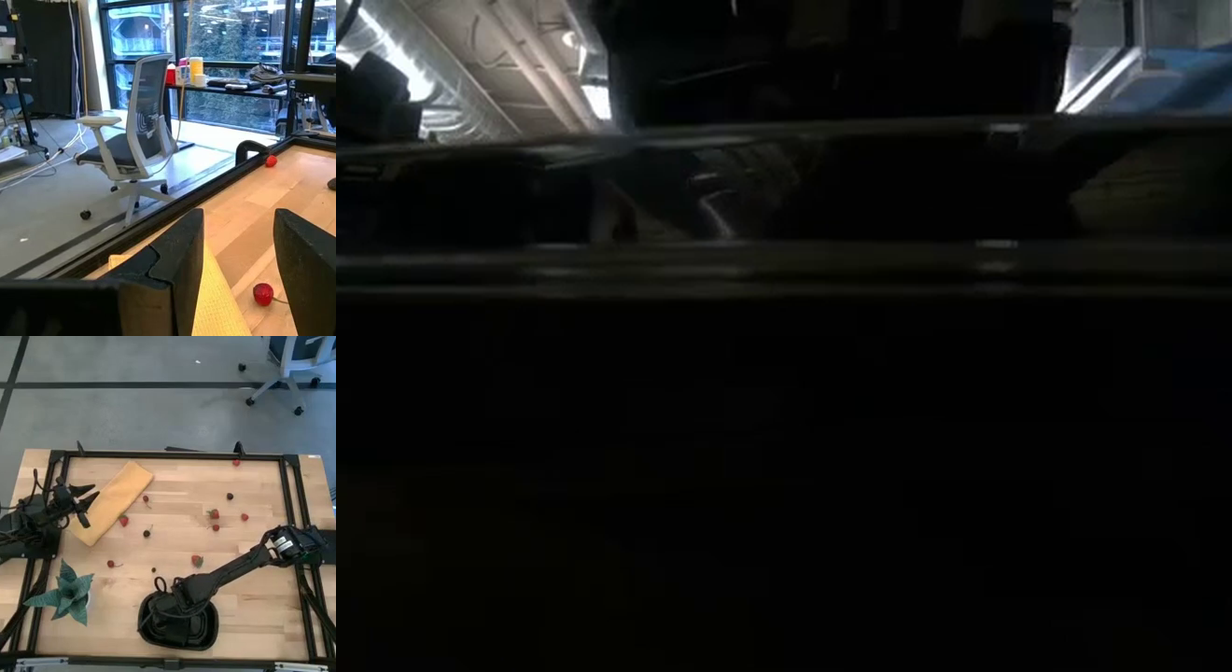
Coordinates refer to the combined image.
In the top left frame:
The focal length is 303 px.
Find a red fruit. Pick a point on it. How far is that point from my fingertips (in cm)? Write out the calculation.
Where the fingertips would meet: pixel (239, 223), depth: about 11.0 cm
Red fruit: pixel (262, 294), depth: about 31.2 cm
Ahead = object depth - fingertip depth = 31.2 - 11.0 = 20.2 cm
Right of the fingertips: about 4.3 cm
Down from the fingertips: about 11.0 cm
Straight-line distance = sqrt(ahead^2 + right^2 + down^2) = sqrt(20.2^2 + 4.3^2 + 11.0^2) = 23.4 cm
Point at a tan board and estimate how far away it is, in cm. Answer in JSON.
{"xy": [218, 299], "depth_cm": 30.1}
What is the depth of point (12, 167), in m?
2.917
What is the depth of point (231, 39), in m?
3.723
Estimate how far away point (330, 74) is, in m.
1.140
